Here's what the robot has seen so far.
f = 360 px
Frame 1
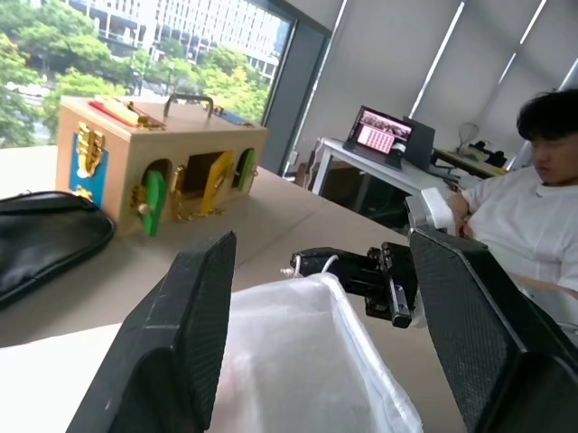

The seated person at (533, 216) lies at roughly 101 cm from the camera.
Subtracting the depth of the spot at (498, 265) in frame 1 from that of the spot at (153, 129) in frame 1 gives 32 cm.
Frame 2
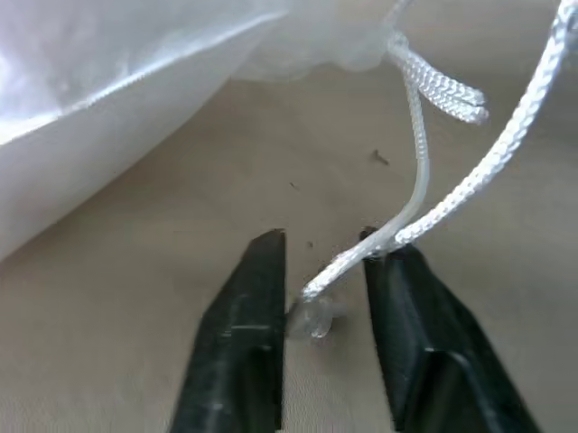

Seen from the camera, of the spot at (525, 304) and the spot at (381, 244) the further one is the spot at (525, 304).
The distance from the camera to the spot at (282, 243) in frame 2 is 8 cm.
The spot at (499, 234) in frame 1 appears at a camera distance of 107 cm.
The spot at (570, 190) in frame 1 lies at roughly 96 cm from the camera.
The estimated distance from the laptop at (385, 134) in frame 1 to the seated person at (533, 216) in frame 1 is 87 cm.
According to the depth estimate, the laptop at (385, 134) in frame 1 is 174 cm from the camera.
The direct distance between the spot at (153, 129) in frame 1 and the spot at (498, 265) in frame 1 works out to 39 cm.
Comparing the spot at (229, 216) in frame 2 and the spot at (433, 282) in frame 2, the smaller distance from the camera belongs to the spot at (433, 282) in frame 2.
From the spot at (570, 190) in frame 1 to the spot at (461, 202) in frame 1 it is 34 cm.
